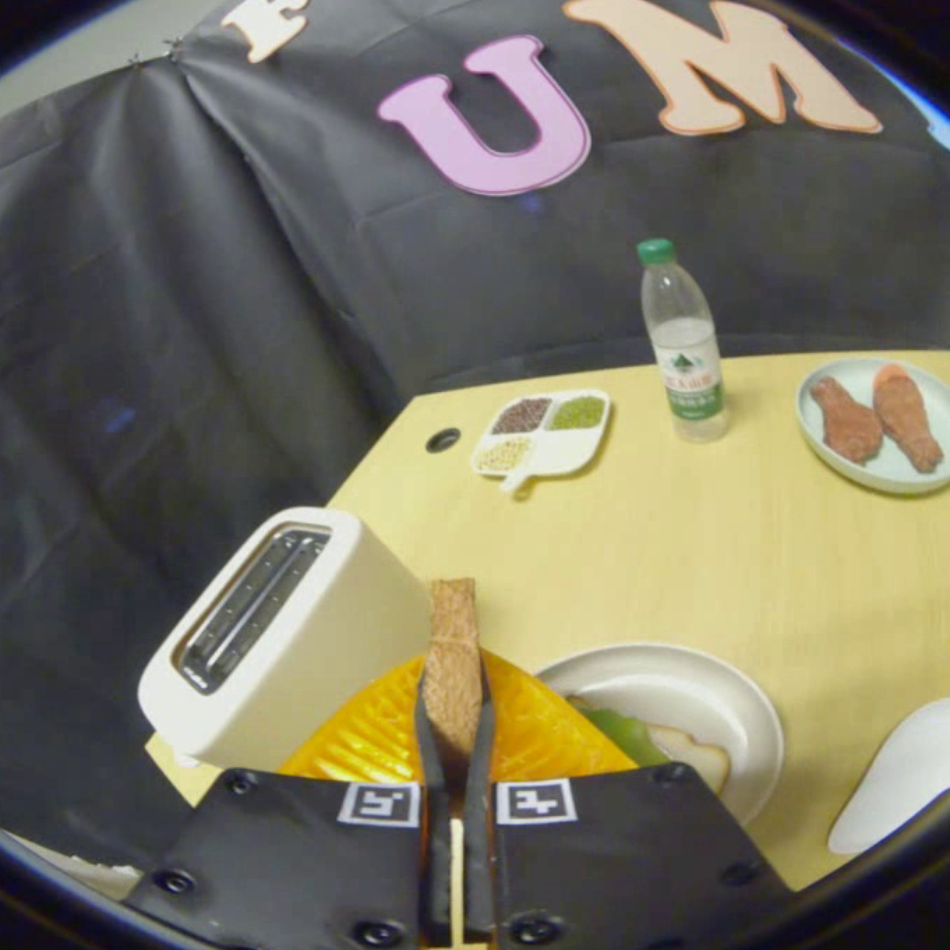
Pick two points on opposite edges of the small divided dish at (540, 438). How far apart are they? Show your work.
True span ≈ 17.4 cm
Edges: (471, 456), (610, 418)
Span in pixels = √((610 − 471)² + (456 − 418)²) = 144 px
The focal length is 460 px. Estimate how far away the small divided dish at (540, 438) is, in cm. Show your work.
Distance = focal length × true span ÷ span in pixels = 460 × 17.4 ÷ 144 = 55.6 cm
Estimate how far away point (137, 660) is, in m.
0.591
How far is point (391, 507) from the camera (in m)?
0.574
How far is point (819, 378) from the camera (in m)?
0.380
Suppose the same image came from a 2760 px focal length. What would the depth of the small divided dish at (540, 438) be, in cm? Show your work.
Distance = focal length × true span ÷ span in pixels = 2760 × 17.4 ÷ 144 = 333.5 cm
